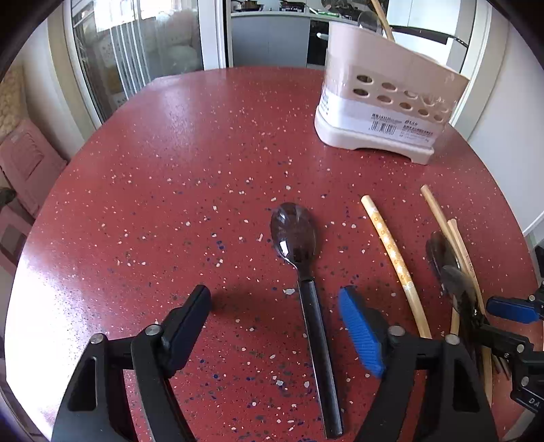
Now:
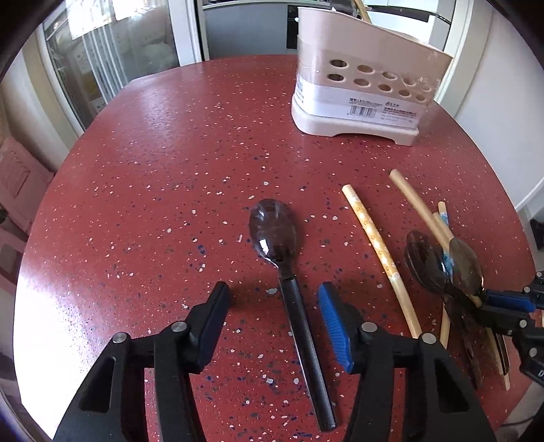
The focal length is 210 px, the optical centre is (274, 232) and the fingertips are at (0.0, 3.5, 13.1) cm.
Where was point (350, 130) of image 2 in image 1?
[370, 145]
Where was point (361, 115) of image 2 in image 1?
[382, 131]
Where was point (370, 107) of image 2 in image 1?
[390, 124]
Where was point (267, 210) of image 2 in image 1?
[288, 214]
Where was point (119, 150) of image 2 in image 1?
[140, 142]
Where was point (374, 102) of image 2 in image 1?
[394, 119]
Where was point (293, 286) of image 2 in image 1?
[311, 288]
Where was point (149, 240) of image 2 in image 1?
[166, 231]
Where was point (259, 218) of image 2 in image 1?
[280, 220]
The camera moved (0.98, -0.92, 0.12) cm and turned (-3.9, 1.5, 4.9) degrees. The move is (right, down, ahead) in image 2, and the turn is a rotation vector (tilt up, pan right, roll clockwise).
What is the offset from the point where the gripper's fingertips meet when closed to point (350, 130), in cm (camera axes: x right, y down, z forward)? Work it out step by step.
Match in image 1: (370, 145)
Lens distortion: too large to triangulate
Depth by eye ≈ 18.4 cm
Right of the camera ≈ 7.6 cm
Down from the camera ≈ -10.2 cm
From the fingertips = (right, down, depth) − fingertips = (7.6, -10.2, 18.4) − (0.0, 3.5, 13.1) = (7.6, -13.7, 5.3) cm
Between the fingers? no
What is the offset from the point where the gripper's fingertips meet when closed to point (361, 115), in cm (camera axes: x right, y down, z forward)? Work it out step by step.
Match in image 1: (382, 131)
Lens distortion: significant, but it mostly cancels in the depth
Without the rotation = (382, 131) rotated by (3.9, -1.5, -4.9) degrees = (369, 105)
Parallax in y = 105 − 115 = -10 px
Pixels from centre = 105 − 232 = -127 px
Depth = (focal length × move down − pixels from centre × move ahead) / parallax = (210 × (-0.92) − (-127) × 0.12) / (-10) = (-193.2 − (-15.24)) / (-10) = -177.96 / (-10) = 17.8 cm
Right of the camera ≈ 8.9 cm
Down from the camera ≈ -12.0 cm
From the fingertips = (right, down, depth) − fingertips = (8.9, -12.0, 17.8) − (0.0, 3.5, 13.1) = (8.9, -15.5, 4.7) cm
Between the fingers? no
